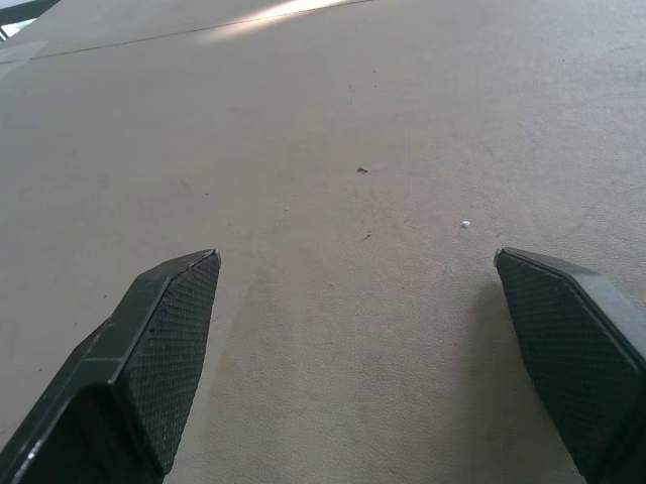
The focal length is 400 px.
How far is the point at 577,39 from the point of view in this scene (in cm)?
16.5

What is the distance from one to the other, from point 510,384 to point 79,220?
0.525 feet

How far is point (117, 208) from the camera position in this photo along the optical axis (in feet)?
0.516

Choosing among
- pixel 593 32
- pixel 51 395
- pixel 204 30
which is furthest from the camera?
pixel 204 30

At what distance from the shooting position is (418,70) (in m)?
0.177

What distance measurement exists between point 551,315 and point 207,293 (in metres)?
0.072

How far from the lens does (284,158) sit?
155mm

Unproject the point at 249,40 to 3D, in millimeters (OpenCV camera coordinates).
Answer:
(-44, -124, 243)

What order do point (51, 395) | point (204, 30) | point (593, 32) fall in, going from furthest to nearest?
point (204, 30) > point (593, 32) > point (51, 395)

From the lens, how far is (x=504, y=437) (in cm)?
8.1

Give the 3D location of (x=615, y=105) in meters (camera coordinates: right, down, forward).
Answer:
(0.100, -0.047, 0.134)

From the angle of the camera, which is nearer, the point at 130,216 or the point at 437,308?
the point at 437,308

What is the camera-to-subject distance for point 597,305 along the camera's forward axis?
0.065 meters

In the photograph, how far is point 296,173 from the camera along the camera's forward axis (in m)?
0.147

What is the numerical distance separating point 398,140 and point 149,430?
0.399 feet

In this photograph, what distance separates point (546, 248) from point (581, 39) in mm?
115

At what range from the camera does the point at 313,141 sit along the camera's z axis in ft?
0.520

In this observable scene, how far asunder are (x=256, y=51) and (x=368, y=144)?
4.85 inches

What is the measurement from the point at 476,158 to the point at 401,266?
5.0cm

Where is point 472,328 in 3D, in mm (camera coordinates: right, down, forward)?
(37, 21, 98)

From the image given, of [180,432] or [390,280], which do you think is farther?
[390,280]

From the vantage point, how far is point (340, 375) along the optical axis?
9.6 cm
